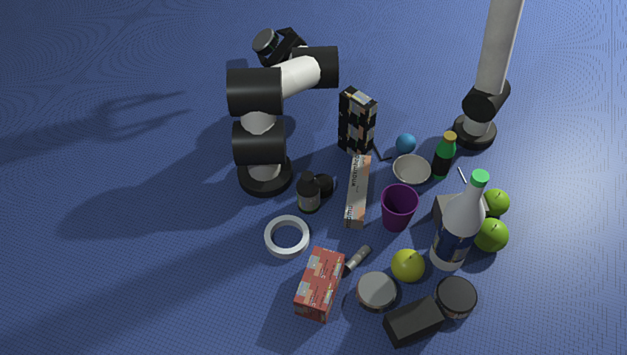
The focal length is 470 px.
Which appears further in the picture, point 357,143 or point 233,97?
point 357,143

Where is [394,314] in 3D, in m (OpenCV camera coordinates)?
(0.160, 0.271, 0.936)

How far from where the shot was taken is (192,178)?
4.016 ft

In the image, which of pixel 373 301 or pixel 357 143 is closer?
pixel 373 301

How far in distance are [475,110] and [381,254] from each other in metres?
0.426

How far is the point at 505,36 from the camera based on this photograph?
101.1cm

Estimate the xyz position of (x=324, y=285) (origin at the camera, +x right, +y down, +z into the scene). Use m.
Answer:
(0.023, 0.219, 0.963)

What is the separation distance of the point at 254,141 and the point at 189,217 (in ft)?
0.855

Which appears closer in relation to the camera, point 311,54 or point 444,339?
point 444,339

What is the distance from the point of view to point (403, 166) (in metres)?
1.223

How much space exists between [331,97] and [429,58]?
0.358 m

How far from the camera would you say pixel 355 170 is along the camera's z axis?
1177mm

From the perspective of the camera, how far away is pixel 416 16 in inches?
64.01

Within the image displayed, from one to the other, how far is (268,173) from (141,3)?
0.978 m

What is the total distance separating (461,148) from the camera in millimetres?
1266

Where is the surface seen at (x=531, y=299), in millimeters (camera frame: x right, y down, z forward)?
(465, 259, 1009)

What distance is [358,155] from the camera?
1.206 metres

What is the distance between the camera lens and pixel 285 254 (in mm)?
1062

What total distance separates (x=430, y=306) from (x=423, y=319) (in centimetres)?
3.1

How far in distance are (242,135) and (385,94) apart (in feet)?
1.711

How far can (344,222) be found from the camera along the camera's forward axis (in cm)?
110.6
